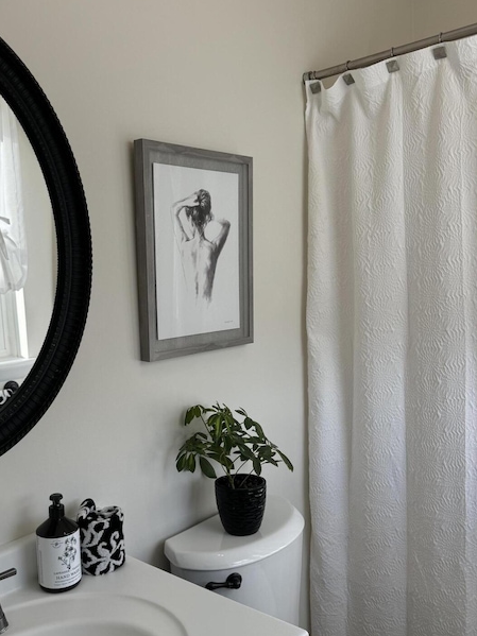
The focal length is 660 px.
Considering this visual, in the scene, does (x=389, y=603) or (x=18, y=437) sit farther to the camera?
(x=389, y=603)

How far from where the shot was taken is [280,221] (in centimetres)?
191

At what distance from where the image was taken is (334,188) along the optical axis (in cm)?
197

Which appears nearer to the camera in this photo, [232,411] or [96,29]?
[96,29]

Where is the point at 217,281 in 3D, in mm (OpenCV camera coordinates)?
(-54, -90, 1666)

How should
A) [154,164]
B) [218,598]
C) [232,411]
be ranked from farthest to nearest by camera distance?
[232,411] > [154,164] > [218,598]

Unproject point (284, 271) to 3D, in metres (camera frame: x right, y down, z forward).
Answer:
(0.13, -0.14, 1.94)

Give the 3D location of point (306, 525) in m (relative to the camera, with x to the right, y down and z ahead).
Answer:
(0.21, 0.65, 2.08)

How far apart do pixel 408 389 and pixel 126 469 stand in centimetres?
85

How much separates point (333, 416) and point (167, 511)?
653mm

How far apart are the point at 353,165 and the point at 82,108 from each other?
2.76 ft

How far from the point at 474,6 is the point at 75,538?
2072mm

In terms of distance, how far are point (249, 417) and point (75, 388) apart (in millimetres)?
524

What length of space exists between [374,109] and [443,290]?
0.53 m

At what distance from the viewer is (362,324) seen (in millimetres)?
1917

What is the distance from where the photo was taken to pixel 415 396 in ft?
6.12

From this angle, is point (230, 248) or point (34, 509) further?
point (230, 248)

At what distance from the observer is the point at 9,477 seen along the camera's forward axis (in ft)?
4.05

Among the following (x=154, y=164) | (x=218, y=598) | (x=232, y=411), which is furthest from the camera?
(x=232, y=411)

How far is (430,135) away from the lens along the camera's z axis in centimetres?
179

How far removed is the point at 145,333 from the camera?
1.48m

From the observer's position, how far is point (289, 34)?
189 cm

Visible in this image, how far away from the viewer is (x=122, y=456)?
4.79 feet
